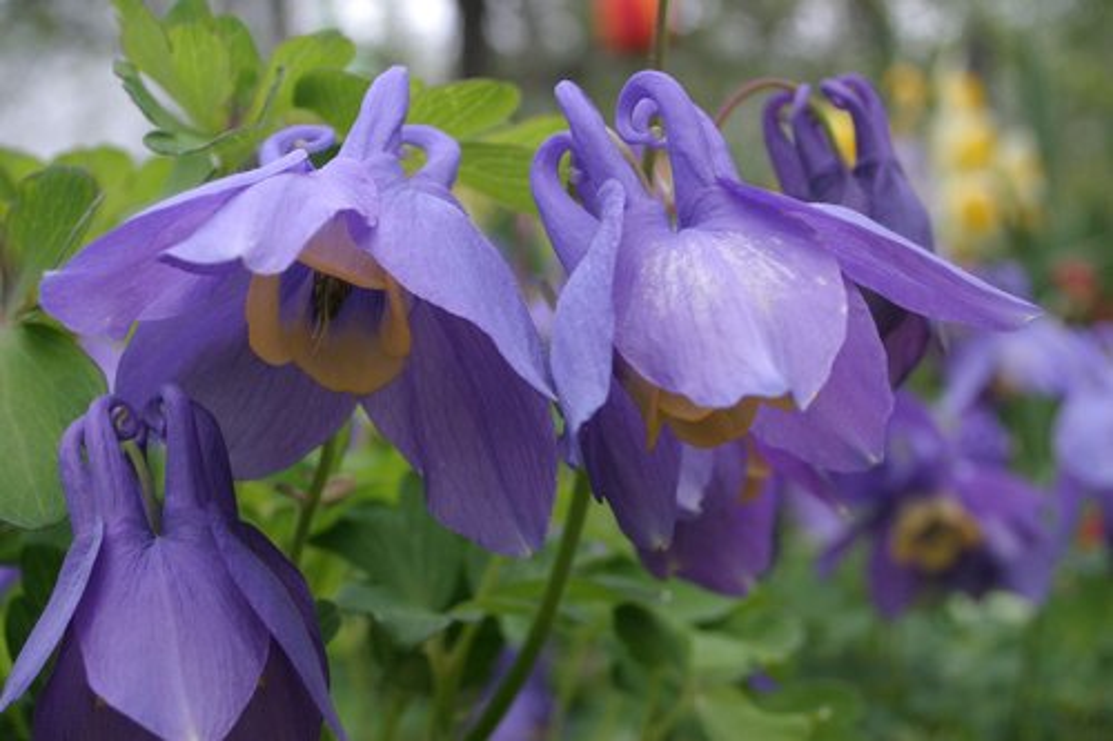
Q1. I'd like the real length of the purple petal seen at (898, 265), please. Roughly is fine.
A1. About 3 cm.

